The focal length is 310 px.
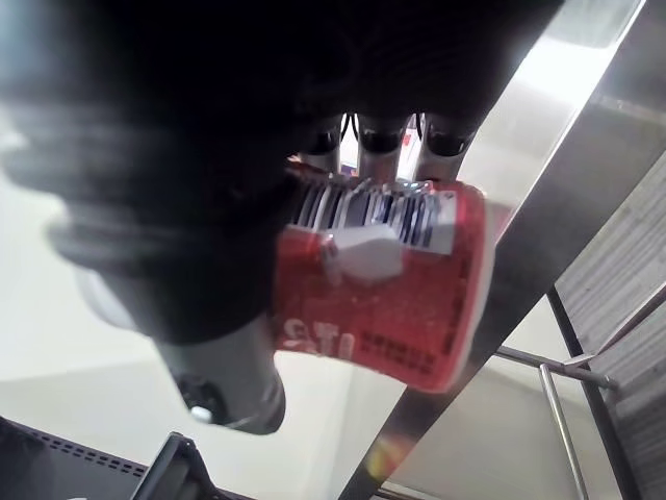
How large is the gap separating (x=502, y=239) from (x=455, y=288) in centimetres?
9.9

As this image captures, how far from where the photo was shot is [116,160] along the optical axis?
0.155ft

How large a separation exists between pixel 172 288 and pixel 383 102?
0.060m

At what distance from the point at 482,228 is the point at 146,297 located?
0.081 metres

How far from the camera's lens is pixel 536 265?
0.534 ft

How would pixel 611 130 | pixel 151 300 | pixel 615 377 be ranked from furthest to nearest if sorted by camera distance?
1. pixel 615 377
2. pixel 611 130
3. pixel 151 300

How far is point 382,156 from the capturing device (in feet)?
0.464

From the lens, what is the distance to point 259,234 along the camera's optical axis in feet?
0.197

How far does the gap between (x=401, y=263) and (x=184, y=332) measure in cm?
5.6

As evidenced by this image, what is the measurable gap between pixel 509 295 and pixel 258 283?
0.530 ft

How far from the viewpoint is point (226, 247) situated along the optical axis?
0.058 meters

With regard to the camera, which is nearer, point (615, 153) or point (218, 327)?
point (218, 327)

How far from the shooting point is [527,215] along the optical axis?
15.2cm

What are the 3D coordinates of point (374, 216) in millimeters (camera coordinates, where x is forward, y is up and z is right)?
(89, 13, 14)

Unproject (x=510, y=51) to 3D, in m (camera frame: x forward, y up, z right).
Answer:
(0.063, 0.042, 0.037)

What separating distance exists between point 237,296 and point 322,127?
88 mm

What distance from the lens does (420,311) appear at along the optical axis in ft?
0.285

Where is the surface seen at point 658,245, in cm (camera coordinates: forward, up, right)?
(82.9, 4.3, 89.7)

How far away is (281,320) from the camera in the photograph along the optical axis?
0.090 m

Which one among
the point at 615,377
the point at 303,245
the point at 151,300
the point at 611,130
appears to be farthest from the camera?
the point at 615,377

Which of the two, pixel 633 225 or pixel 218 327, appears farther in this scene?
pixel 633 225

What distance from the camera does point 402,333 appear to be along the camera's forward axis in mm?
88

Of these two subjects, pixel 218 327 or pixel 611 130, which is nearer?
pixel 218 327
